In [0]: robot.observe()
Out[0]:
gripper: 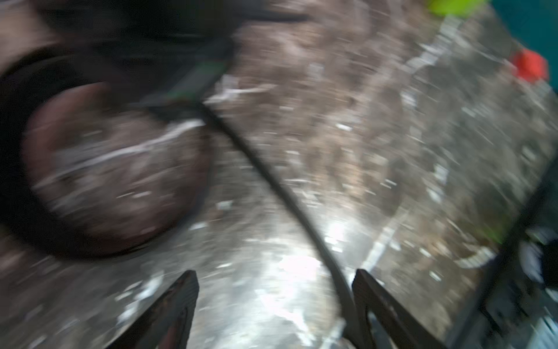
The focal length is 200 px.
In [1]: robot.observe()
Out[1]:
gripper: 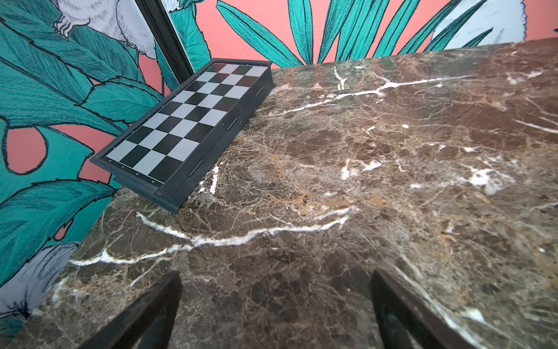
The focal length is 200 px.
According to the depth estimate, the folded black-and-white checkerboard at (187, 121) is 0.246m from the camera.
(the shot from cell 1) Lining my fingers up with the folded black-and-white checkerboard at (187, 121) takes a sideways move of 0.109m left.
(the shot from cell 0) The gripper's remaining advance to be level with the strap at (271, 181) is 0.108m.
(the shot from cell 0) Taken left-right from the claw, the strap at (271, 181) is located 0.003m left.
